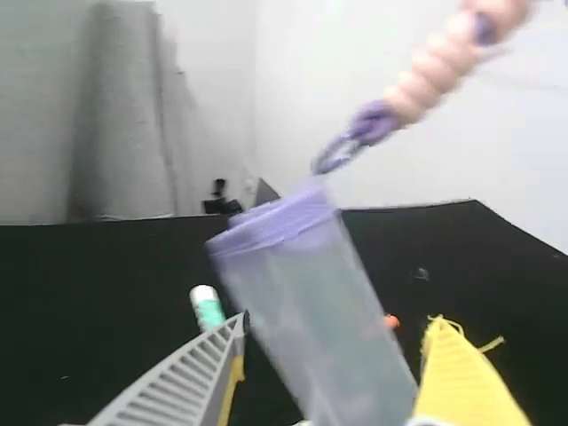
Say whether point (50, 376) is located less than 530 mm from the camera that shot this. yes
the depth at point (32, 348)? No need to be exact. about 304 mm
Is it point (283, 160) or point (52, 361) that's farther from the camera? point (283, 160)
